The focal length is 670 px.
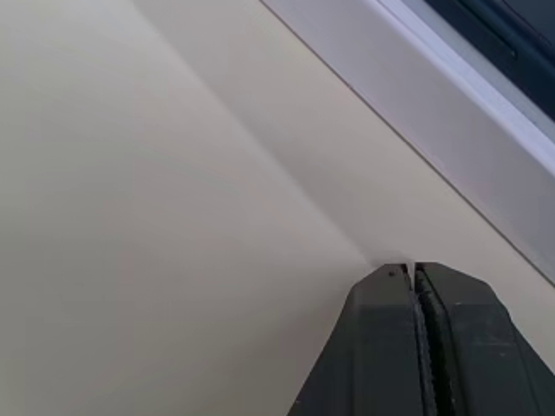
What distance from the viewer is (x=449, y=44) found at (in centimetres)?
10.3

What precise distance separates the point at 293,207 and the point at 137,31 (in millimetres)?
43

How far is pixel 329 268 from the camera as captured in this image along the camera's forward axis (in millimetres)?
106

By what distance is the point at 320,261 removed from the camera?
106 mm

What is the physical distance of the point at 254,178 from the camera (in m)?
0.11

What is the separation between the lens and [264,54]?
0.13 meters

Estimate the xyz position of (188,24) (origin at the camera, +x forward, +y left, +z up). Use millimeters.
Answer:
(127, 16, 34)

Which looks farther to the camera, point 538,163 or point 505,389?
point 538,163

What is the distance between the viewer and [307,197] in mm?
113

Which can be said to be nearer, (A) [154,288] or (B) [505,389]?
(B) [505,389]

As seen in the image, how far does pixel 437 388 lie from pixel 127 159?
0.215 ft

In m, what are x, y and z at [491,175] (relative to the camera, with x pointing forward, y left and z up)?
(0.108, -0.035, 0.005)

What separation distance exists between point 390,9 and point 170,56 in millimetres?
41

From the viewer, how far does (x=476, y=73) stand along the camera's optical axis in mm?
101

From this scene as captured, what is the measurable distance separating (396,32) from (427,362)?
0.06m

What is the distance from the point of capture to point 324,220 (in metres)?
0.11

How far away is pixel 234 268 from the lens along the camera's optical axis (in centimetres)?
10.4

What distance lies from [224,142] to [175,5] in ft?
0.10

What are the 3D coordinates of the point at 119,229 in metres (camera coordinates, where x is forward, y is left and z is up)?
(0.106, 0.024, -0.003)

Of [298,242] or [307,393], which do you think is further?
[298,242]
